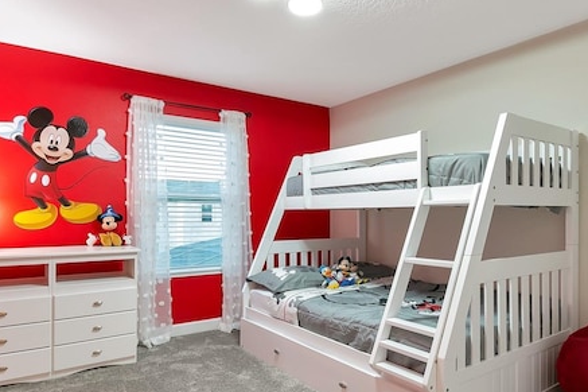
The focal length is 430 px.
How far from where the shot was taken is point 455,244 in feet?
10.7

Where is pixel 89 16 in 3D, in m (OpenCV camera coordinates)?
(-1.20, -1.05, 2.57)

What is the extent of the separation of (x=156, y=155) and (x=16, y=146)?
3.13 feet

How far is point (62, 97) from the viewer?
3224mm

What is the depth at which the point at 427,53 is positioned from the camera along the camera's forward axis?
310 cm

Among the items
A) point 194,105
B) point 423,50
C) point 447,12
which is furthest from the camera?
point 194,105

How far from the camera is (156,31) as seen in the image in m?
2.77

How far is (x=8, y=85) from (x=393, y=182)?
2.71m

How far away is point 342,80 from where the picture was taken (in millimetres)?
3710

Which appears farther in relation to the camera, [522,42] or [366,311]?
[522,42]

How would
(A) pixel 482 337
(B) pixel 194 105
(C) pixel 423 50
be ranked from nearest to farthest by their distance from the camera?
(A) pixel 482 337
(C) pixel 423 50
(B) pixel 194 105

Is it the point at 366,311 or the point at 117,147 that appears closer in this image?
the point at 366,311

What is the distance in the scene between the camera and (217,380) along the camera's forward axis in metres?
2.68

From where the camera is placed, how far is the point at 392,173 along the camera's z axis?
2611 mm

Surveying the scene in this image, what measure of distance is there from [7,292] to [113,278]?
0.65m

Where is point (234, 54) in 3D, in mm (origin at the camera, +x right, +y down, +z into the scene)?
(-427, -1018, 3150)

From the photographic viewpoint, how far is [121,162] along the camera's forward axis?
344cm

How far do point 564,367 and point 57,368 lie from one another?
294 cm

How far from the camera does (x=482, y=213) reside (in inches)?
78.2

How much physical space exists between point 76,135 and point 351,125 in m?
2.50

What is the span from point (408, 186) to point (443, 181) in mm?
223

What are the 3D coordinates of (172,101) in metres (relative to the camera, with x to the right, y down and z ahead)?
(-1.03, -0.79, 3.68)

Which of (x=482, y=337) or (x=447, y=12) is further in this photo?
(x=447, y=12)
